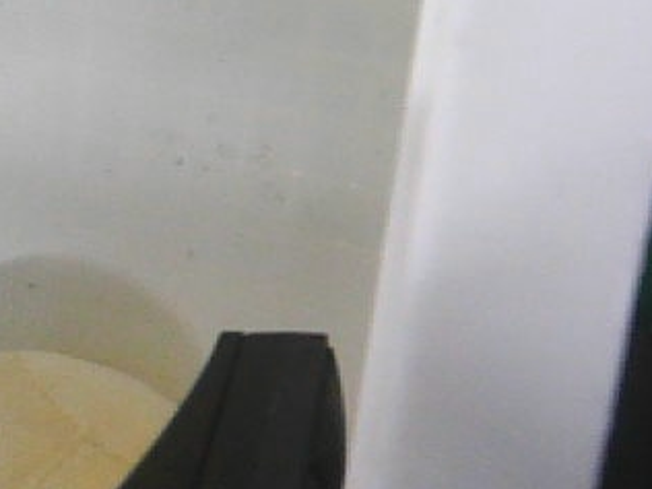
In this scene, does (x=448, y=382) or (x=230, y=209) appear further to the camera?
(x=230, y=209)

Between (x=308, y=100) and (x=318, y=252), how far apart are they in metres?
0.046

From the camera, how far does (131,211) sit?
0.326 metres

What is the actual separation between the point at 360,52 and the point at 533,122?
0.736 ft

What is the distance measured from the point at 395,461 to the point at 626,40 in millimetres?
38

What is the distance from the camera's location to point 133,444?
0.915 feet

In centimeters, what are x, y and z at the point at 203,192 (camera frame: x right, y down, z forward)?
(-3.7, -1.6, 31.9)

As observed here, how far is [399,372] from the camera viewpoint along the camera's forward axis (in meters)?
0.084

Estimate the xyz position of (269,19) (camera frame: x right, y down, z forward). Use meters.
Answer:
(-0.017, -0.067, 0.305)

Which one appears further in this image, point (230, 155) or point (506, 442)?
point (230, 155)

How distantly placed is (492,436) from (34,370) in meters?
0.240

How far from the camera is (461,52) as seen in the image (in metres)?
0.080

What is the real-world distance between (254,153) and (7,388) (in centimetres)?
9.3

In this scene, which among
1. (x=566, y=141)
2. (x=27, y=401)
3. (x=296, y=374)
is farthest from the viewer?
(x=27, y=401)

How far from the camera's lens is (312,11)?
30.2 centimetres

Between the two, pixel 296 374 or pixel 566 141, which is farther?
pixel 296 374

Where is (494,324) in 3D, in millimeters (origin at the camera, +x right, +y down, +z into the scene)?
(14, 7, 84)

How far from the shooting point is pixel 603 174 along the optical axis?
0.082 m

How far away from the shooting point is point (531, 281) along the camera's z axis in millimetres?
83

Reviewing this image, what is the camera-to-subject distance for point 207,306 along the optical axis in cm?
32.1

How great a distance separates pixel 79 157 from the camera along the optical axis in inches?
12.92

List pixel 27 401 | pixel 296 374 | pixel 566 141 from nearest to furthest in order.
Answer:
pixel 566 141
pixel 296 374
pixel 27 401
